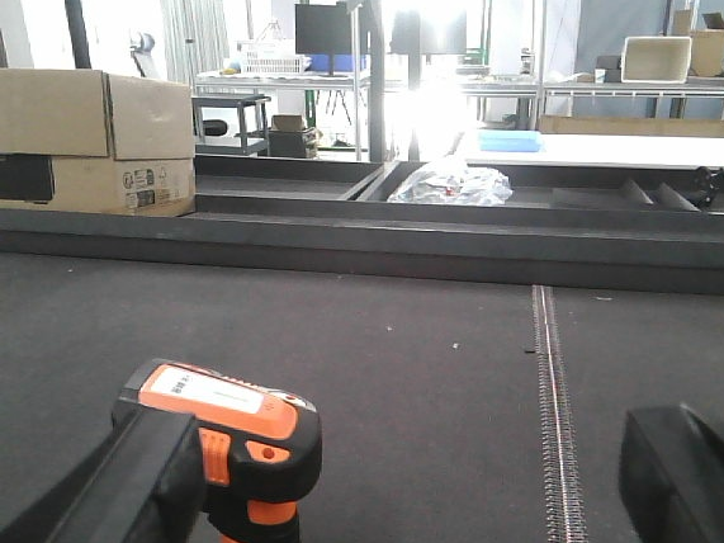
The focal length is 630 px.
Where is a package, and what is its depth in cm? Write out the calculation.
Location: (94, 142)
Edge pixels: (97, 71), (97, 212)
Span in pixels = 212 − 71 = 141 px
Real span ≈ 22.3 cm
Depth = focal length × real span ÷ span in pixels = 630 × 22.3 ÷ 141 = 99.6 cm
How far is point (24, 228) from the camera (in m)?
1.040
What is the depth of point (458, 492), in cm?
51.8
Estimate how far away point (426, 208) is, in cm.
117.4
